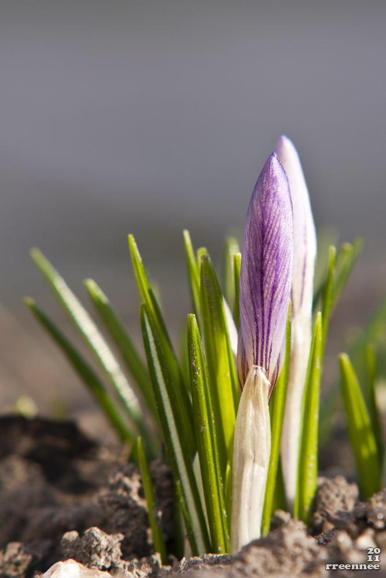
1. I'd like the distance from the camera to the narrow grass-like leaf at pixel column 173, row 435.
About 10.7cm.
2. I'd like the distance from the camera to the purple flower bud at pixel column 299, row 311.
About 11.1cm.
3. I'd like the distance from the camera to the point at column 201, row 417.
About 9.8cm.
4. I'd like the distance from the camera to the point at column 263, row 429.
About 9.8cm.
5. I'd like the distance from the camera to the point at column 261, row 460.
About 10.0cm.
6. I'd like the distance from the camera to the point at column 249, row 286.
About 9.4cm.
